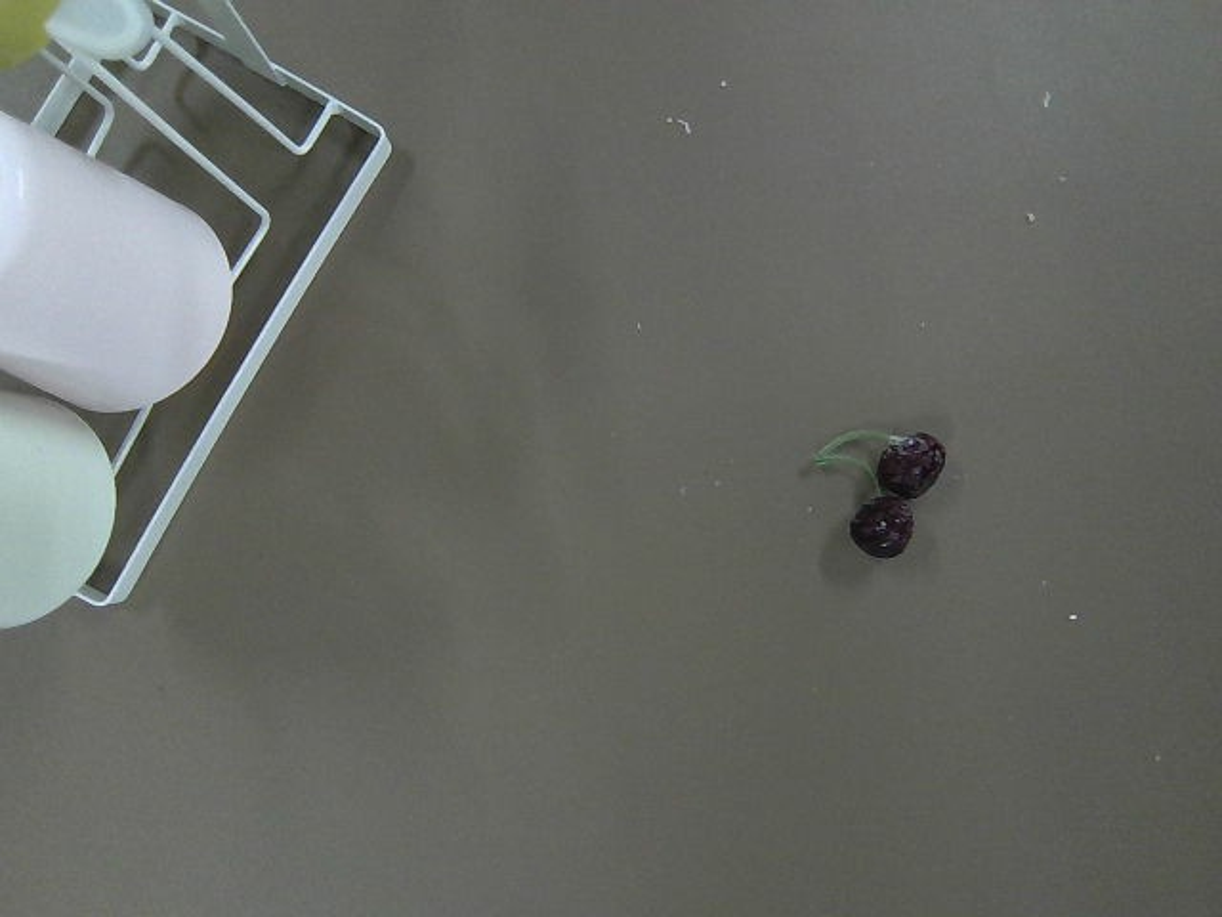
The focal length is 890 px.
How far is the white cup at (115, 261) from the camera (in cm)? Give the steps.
Real size ≈ 7.2 cm
Endpoints: (115, 170), (115, 409)
Size in the image = 409 - 170 = 239 px
Depth = focal length · real size / size in the image = 890 · 7.2 / 239 = 26.8 cm
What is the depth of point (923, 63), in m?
0.399
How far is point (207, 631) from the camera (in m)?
0.368
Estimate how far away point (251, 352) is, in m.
0.364
